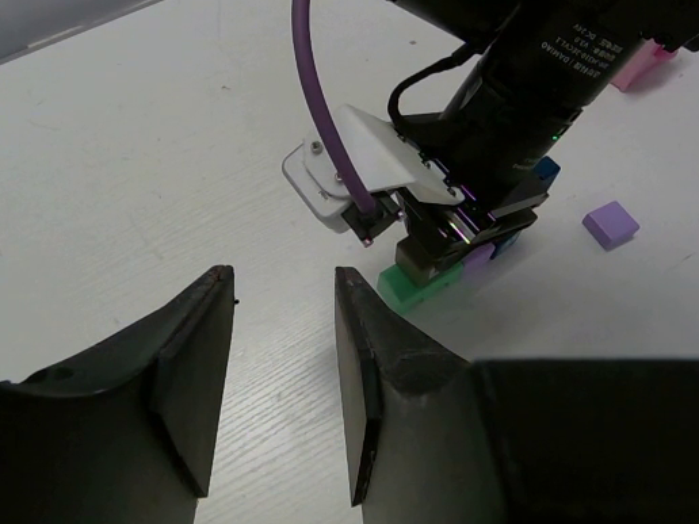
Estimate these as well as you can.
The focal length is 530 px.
Q1. If I put my fingers on the left side of the small purple block at 611,225, from the camera's view, are they between the small purple block at 611,225 and the green block at 397,290?
A1. yes

Q2. Cutting a strip off one side of this photo to lose the small purple block at 611,225 but keep the green block at 397,290, which side should I cut, right or left?
A2. right

